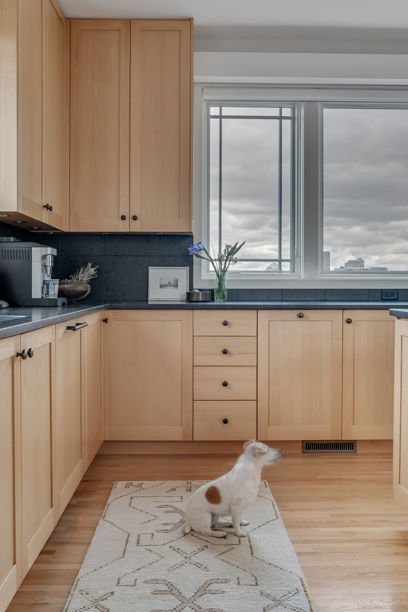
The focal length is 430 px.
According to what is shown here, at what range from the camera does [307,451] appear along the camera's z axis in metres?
2.70

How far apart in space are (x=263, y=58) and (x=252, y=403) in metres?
2.32

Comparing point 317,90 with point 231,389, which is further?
point 317,90

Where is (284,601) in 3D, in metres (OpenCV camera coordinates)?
(0.25, 0.93, 1.35)

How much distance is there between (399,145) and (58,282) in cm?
270

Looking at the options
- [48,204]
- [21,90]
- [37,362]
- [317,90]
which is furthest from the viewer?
[317,90]

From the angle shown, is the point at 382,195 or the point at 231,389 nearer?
the point at 231,389

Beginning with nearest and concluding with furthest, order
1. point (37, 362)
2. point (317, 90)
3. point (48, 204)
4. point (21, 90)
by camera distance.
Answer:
point (37, 362)
point (21, 90)
point (48, 204)
point (317, 90)

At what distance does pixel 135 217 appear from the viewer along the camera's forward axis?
2.76m

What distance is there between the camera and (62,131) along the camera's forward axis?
2.65 metres

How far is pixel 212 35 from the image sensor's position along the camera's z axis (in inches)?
116

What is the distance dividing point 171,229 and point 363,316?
1316mm

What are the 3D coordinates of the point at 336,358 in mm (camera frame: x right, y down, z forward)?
(800, 319, 2602)

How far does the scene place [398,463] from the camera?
1.84m

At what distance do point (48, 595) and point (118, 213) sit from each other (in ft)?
6.78

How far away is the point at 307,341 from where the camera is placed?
8.52 ft

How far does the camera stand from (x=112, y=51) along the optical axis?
2717mm

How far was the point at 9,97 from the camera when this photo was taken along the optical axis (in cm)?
191

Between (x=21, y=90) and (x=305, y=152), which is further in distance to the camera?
(x=305, y=152)

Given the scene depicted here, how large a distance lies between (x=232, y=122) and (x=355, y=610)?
300 cm

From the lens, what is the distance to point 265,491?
2148 mm

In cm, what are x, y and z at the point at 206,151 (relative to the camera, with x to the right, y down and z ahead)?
(2, -115, 320)

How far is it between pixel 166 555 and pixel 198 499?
0.73ft
